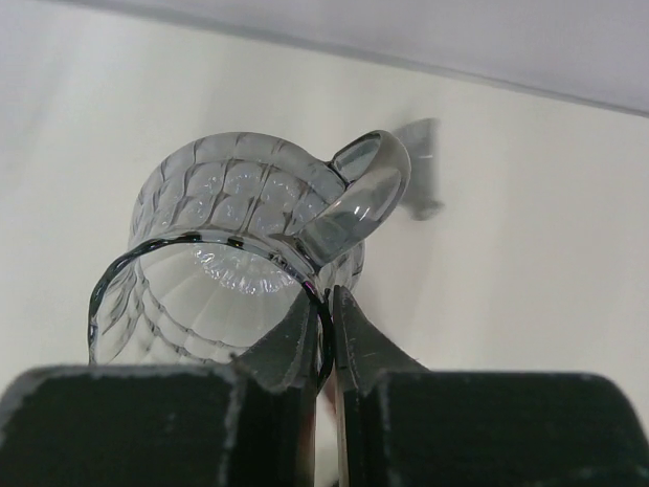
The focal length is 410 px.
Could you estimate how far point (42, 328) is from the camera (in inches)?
17.31

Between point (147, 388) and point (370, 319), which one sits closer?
point (147, 388)

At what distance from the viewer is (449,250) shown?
453mm

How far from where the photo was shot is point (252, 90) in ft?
1.593

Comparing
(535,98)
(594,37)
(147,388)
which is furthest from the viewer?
(535,98)

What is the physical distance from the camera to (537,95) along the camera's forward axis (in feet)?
1.601

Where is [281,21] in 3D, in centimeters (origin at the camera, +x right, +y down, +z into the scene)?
(-5.1, -26.3, 48.6)

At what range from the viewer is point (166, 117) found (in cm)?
48.0

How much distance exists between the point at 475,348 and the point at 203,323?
13.82 inches

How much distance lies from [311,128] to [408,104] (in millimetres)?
119

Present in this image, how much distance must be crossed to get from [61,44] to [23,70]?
0.054 meters

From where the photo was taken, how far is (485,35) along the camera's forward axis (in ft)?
1.412

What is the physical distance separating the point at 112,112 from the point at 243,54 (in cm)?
16.8

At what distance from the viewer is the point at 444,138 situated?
18.78 inches

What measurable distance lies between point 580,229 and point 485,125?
162 millimetres

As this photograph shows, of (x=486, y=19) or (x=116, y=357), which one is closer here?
(x=116, y=357)

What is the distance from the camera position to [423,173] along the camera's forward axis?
18.47 inches

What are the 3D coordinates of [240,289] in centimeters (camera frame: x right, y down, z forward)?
(-3.5, 1.9, 17.0)

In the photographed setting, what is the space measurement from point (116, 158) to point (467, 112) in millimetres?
412

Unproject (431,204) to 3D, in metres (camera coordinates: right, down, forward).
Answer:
(0.121, -0.044, 0.462)

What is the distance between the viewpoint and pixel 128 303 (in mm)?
147

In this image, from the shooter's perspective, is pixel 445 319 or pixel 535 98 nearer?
pixel 445 319

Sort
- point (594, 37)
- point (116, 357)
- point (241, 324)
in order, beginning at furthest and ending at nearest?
1. point (594, 37)
2. point (241, 324)
3. point (116, 357)
